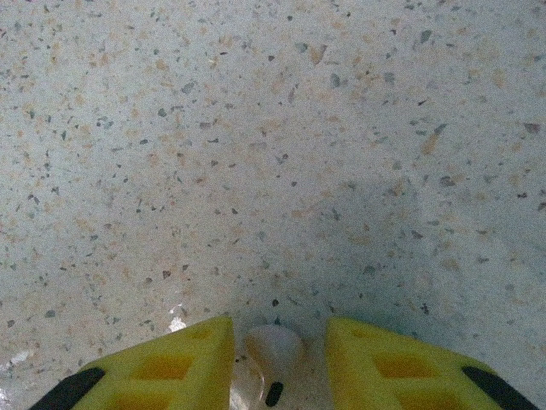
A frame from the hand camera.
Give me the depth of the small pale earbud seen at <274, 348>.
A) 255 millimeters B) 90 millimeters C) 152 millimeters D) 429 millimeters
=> B) 90 millimeters
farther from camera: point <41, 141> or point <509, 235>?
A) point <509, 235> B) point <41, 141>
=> B) point <41, 141>
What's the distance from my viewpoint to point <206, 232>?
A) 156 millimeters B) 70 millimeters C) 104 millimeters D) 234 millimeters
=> C) 104 millimeters
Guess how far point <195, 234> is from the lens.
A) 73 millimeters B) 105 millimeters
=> B) 105 millimeters
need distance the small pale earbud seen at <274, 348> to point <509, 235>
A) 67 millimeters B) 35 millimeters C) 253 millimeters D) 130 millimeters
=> A) 67 millimeters
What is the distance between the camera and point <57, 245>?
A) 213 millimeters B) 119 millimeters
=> B) 119 millimeters
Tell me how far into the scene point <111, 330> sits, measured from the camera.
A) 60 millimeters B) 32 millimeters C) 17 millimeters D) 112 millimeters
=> D) 112 millimeters
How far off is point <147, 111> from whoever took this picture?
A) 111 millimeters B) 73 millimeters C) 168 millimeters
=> A) 111 millimeters
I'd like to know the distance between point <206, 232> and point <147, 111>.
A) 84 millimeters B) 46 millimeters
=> B) 46 millimeters
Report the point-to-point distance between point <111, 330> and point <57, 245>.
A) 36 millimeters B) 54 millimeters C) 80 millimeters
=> A) 36 millimeters
